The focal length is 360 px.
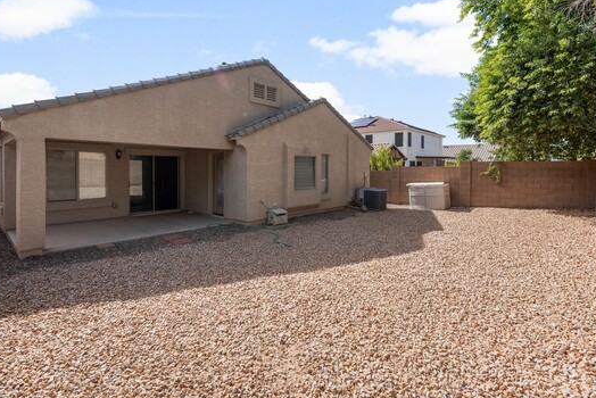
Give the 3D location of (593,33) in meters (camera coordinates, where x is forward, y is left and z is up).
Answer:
(10.97, -8.98, 5.07)

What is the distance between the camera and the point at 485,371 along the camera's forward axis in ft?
11.5

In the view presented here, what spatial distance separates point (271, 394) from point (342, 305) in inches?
81.5

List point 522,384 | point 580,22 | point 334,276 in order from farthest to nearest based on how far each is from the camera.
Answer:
point 580,22 → point 334,276 → point 522,384

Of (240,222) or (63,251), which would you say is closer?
(63,251)

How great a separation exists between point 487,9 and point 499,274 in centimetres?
1249

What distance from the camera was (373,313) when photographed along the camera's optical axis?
4.78m

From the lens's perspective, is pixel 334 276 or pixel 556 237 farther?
pixel 556 237

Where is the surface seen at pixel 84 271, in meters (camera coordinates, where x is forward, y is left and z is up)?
(6.49, 3.94, -1.32)

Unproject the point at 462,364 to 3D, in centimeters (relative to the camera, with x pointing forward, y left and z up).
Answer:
(363, -159, -160)

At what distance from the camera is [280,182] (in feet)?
40.0

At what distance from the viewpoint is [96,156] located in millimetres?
11305

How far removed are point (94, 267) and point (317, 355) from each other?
16.5ft

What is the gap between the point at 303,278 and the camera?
246 inches

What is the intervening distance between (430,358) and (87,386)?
128 inches

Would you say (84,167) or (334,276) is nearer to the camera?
(334,276)

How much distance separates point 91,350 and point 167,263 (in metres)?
3.29

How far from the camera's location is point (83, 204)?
36.6ft

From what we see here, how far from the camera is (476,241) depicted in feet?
30.1

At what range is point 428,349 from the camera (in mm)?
3900

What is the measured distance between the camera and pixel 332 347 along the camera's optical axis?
12.9 feet

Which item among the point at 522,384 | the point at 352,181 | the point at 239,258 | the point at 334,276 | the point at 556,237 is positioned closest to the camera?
the point at 522,384

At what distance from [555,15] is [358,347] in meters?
13.3
